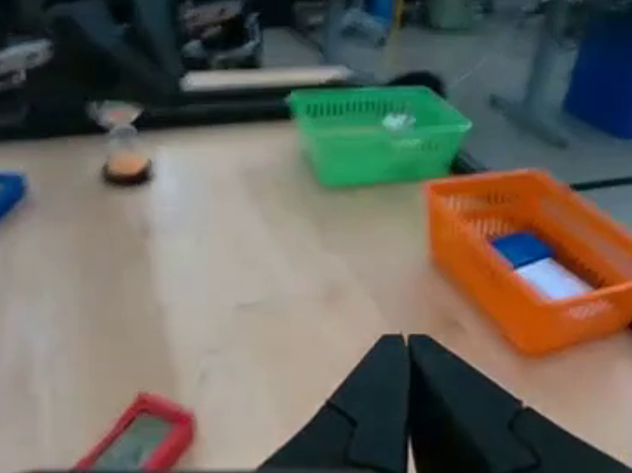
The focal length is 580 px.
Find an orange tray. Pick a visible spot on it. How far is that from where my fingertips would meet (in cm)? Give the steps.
Where the fingertips would meet: at (411, 361), depth ≈ 10.9 cm
Orange tray: at (488, 206), depth ≈ 45.4 cm
Forward = object depth - fingertip depth = 45.4 - 10.9 = 34.5 cm
Right of the fingertips ≈ 9.4 cm
Down from the fingertips ≈ -6.4 cm
Total distance = √(forward² + right² + down²) = √(34.5² + 9.4² + (-6.4)²) = 36.3 cm
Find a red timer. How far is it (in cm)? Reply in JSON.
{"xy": [147, 440], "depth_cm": 27.9}
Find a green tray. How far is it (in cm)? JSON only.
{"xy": [359, 152], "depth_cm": 50.9}
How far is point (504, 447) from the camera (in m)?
0.07
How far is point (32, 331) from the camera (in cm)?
34.9
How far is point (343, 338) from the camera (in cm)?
36.6
